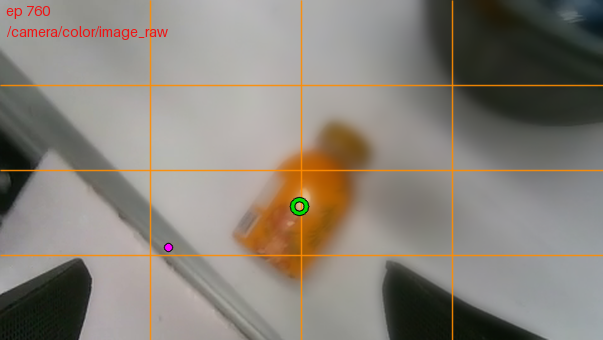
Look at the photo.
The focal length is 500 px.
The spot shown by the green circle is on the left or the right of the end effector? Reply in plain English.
Right, that's it.
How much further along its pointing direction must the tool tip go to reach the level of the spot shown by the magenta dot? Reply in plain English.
I'd say 0.185 metres.
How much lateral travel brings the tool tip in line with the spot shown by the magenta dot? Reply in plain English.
About 0.075 metres to the left, I think.
